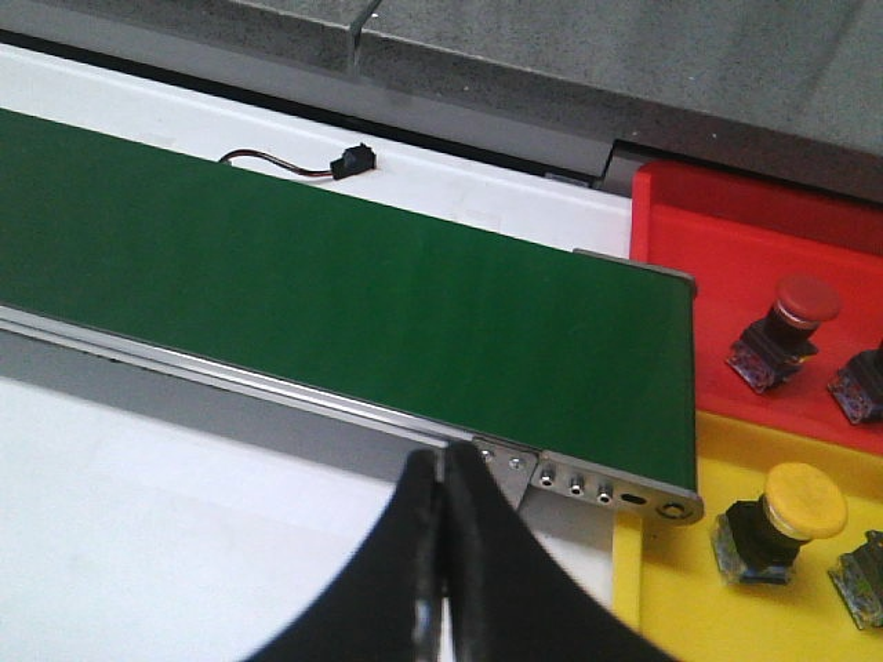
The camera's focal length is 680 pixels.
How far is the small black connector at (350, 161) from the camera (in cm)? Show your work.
Physical size ≈ 3.9 cm
Opposite edges: (331, 168), (374, 153)
Size in pixels = √((374 − 331)² + (168 − 153)²) = 46 px
Distance from the camera = focal length × physical size ÷ size in pixels = 680 × 3.9 ÷ 46 = 57.7 cm
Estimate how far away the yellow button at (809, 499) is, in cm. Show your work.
Physical size ≈ 3.6 cm
Opposite edges: (767, 504), (842, 496)
Size in pixels = √((842 − 767)² + (504 − 496)²) = 75 px
Distance from the camera = focal length × physical size ÷ size in pixels = 680 × 3.6 ÷ 75 = 32.6 cm
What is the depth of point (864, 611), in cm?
35.2
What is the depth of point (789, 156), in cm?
52.1
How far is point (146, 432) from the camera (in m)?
0.390
